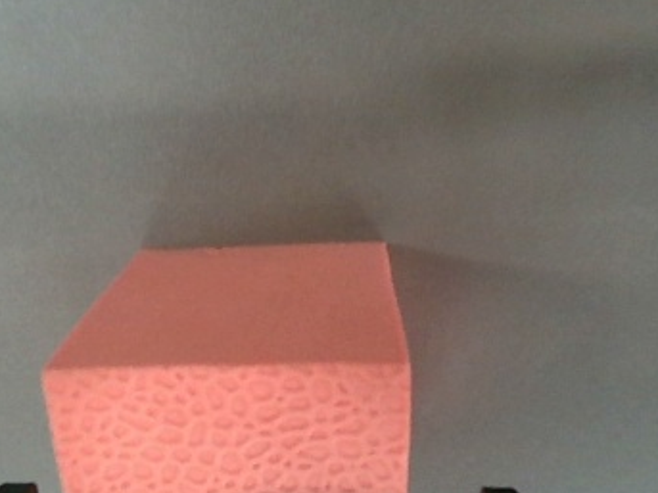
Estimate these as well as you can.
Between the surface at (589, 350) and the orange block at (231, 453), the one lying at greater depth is the surface at (589, 350).
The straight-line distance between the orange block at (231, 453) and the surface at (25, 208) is 8.6cm.
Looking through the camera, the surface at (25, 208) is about 17.0cm away.
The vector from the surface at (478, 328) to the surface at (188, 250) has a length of 7.0cm.
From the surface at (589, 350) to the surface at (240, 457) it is 9.7cm.
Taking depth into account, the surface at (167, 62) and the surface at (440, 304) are 8.2cm apart.
